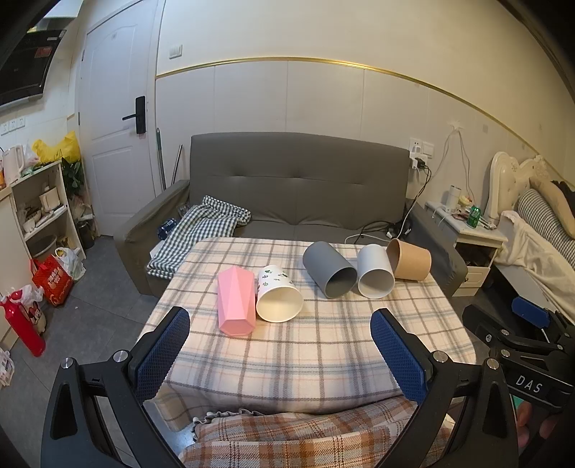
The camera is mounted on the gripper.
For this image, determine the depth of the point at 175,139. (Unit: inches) ~43.4 inches
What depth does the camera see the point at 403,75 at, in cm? ~77.9 centimetres
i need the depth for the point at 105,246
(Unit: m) ~1.434 metres
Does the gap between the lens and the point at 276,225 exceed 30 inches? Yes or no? Yes
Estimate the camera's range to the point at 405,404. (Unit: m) ~0.201 metres
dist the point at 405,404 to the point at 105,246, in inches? ~81.0 inches
